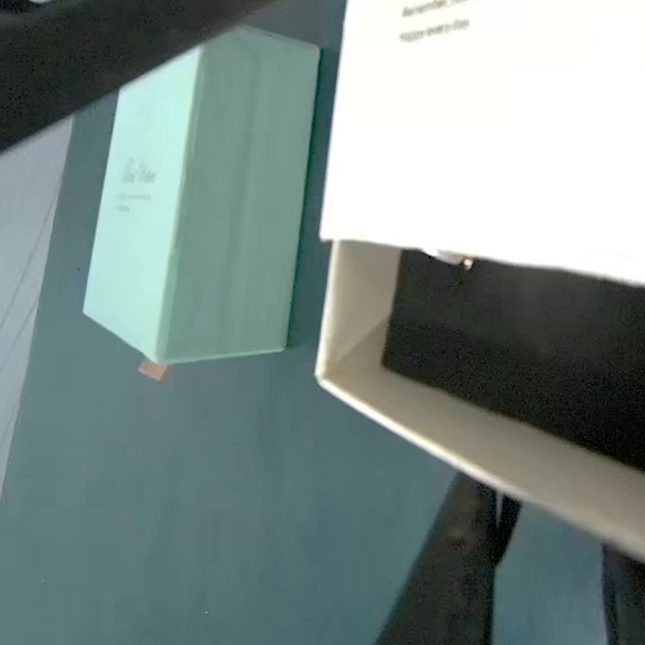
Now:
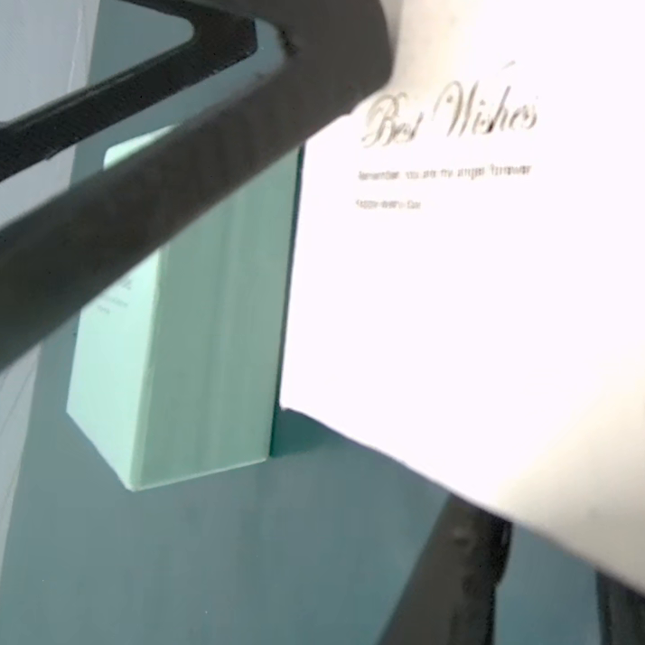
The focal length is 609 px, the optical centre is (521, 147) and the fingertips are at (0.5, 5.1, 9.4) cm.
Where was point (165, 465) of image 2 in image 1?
[188, 344]
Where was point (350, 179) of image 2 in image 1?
[395, 19]
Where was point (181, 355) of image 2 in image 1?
[205, 241]
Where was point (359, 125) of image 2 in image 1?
out of view
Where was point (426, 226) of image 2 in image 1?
[472, 43]
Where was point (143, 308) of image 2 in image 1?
[168, 197]
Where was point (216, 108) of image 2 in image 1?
out of view
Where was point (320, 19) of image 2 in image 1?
out of view
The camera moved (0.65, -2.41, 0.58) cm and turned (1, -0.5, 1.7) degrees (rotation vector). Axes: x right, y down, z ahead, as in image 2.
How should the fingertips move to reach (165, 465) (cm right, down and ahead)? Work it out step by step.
Same point in image 1: (188, 344)
Lens distortion: small
Without the rotation = (188, 344) rotated by (-1, 0.5, -1.7) degrees = (199, 365)
Shift in y = 365 - 465 = -100 px
Pixels from centre = 365 - 147 = 218 px
Depth = (focal length × move down - pixels from centre × move ahead) / shift = (609 × (-2.41) - 218 × 0.58) / (-100) = (-1467.69 - 126.44) / (-100) = -1594.13 / (-100) = 15.9 cm
Right of the camera ≈ -9.3 cm
Down from the camera ≈ 7.8 cm
From the fingertips = (right, down, depth) - fingertips = (-9.3, 7.8, 15.9) - (0.5, 5.1, 9.4) = (-9.8, 2.7, 6.5) cm
Between the fingers? no
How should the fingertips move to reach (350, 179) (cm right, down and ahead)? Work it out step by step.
Same point in image 1: (395, 19)
Lens distortion: small
Without the rotation = (395, 19) rotated by (-1, 0.5, -1.7) degrees = (397, 34)
Shift in y = 34 - 179 = -145 px
Pixels from centre = 34 - 147 = -113 px
Depth = (focal length × move down - pixels from centre × move ahead) / shift = (609 × (-2.41) - (-113) × 0.58) / (-145) = (-1467.69 - (-65.54)) / (-145) = -1402.15 / (-145) = 9.7 cm
Right of the camera = (x - centre x) × depth / focal length = (350 - 521) × 9.7 / 609 = -2.7 cm
Down from the camera = (y - centre y) × depth / focal length = (179 - 147) × 9.7 / 609 = 0.5 cm
From the fingertips = (right, down, depth) - fingertips = (-2.7, 0.5, 9.7) - (0.5, 5.1, 9.4) = (-3.2, -4.6, 0.3) cm
Between the fingers? no
